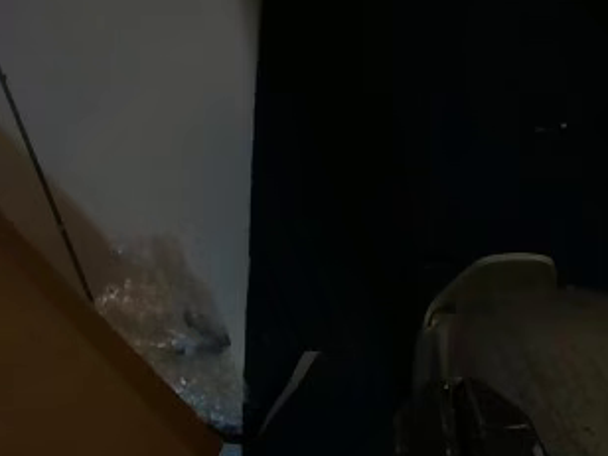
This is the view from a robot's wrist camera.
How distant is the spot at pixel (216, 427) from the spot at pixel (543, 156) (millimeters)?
They're about 343 mm apart.

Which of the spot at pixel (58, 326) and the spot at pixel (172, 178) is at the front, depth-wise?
The spot at pixel (58, 326), I think.

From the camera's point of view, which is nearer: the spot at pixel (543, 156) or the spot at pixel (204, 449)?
It's the spot at pixel (204, 449).

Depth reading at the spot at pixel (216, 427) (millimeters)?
Its depth is about 633 mm.

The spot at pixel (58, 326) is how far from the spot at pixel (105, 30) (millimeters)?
About 229 mm, straight-line.

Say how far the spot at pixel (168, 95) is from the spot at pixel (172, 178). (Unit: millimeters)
About 61 mm.

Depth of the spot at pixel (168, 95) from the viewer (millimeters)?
Roughly 632 mm from the viewpoint.

